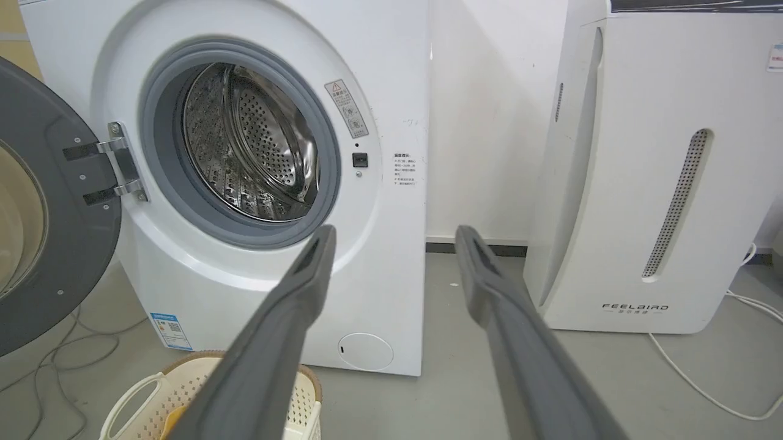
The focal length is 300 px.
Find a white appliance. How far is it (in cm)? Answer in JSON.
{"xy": [259, 93], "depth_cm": 79.3}
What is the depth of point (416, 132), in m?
0.40
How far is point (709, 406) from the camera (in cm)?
54.7
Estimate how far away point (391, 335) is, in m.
0.58
